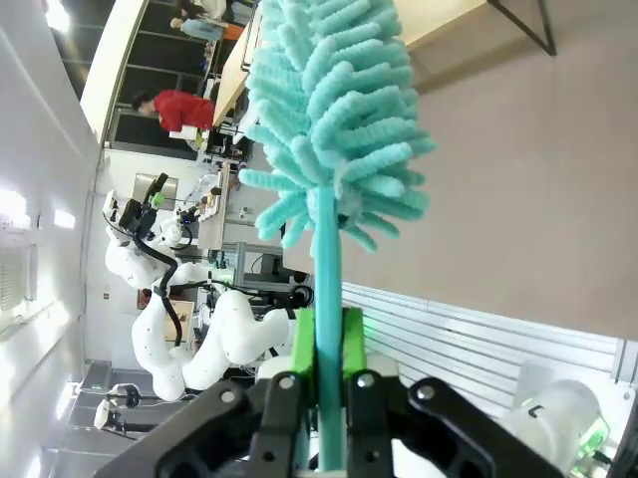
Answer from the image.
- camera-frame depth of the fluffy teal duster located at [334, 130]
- around 13.4 cm
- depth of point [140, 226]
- around 86.1 cm
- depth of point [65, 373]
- around 403.2 cm
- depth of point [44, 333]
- around 317.0 cm
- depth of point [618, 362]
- around 39.8 cm
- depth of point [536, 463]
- around 6.4 cm
